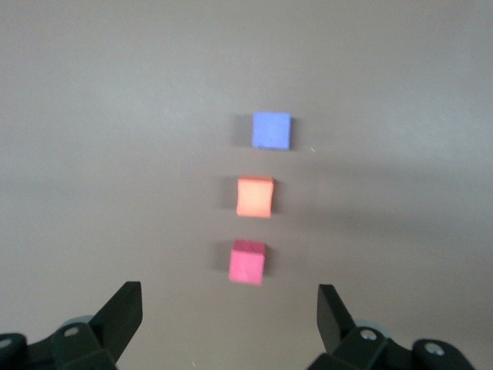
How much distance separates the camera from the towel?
No towel in this image.
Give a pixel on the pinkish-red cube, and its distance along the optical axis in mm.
column 248, row 263, 550 mm
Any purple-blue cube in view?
Yes.
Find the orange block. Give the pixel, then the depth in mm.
column 256, row 196, 534 mm
